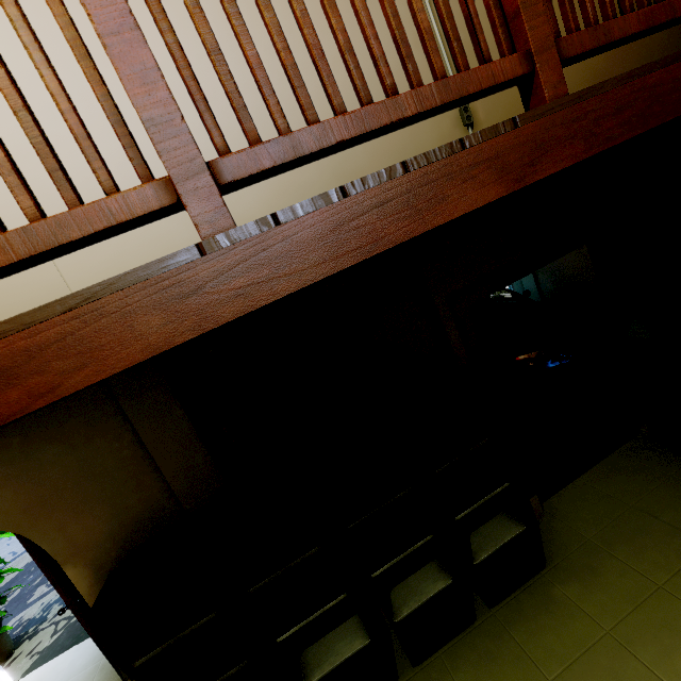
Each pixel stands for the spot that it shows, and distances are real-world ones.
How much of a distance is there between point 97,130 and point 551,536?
4.49 metres

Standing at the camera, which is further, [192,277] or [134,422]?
[134,422]

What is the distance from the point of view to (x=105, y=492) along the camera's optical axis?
2176mm

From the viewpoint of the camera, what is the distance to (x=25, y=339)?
2.52 ft

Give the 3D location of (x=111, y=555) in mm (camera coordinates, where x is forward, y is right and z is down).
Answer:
(2213, -1490, 1400)

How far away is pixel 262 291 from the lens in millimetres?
897

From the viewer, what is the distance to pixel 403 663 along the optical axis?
2529 millimetres

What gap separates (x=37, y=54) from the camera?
762 millimetres

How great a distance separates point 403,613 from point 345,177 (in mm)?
3119

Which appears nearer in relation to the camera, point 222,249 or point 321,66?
point 222,249

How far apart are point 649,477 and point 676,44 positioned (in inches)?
157

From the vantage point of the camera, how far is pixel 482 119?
8.80 ft

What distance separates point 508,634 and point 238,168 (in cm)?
331

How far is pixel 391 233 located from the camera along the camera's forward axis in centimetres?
98

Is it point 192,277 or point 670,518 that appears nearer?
point 192,277

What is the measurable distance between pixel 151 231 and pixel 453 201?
1.90 m

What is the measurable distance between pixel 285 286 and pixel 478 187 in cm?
67

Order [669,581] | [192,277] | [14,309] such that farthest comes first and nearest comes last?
[669,581] → [14,309] → [192,277]

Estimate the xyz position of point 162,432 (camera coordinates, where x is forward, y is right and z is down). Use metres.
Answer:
(2.22, -1.16, 0.60)

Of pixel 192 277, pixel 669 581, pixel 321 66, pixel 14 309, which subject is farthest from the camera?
pixel 669 581

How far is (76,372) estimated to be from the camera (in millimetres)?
799

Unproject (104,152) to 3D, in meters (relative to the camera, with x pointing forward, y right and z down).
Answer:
(2.04, -1.41, -1.12)

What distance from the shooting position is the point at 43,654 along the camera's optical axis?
4.29m
